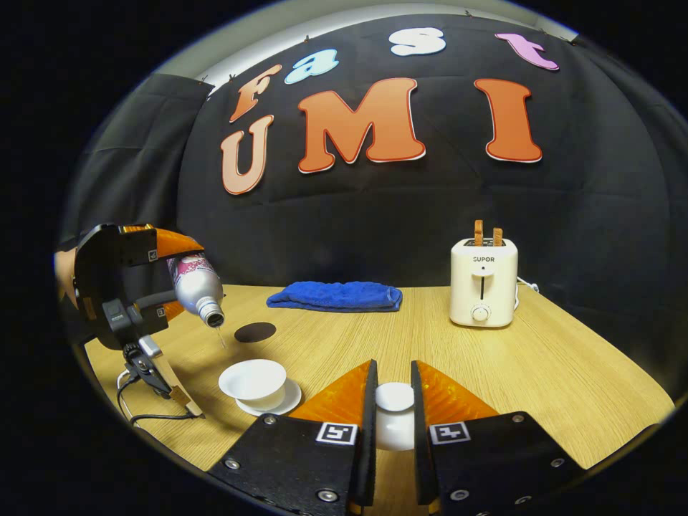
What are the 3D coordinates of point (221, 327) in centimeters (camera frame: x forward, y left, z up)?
(48.8, 31.4, -18.7)

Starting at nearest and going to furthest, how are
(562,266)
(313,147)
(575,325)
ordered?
(575,325) < (562,266) < (313,147)

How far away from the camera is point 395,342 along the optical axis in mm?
362

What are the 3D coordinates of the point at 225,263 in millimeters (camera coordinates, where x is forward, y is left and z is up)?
(859, 494, -21)

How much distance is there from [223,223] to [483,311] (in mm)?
911

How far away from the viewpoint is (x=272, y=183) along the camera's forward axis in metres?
0.686

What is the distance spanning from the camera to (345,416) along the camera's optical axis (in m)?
0.084

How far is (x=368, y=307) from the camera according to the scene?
1.695ft

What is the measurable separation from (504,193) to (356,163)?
1.294 feet

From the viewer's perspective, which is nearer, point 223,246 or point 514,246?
point 514,246

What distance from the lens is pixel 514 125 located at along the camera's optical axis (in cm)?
34.6

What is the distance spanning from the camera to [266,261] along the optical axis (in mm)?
774

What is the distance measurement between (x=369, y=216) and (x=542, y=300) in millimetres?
501

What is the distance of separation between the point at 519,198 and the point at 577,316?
0.435 metres

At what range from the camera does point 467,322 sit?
1.145ft

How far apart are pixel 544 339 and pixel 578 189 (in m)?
0.442

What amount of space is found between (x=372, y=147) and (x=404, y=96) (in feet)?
0.650

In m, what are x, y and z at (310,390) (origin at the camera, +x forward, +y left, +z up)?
(0.256, 0.054, -0.196)

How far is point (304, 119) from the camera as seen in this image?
1.955 feet

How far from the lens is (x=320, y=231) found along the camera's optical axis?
0.674 meters

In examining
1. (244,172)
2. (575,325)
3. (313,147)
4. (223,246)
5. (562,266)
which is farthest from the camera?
(223,246)

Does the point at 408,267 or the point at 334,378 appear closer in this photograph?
the point at 334,378
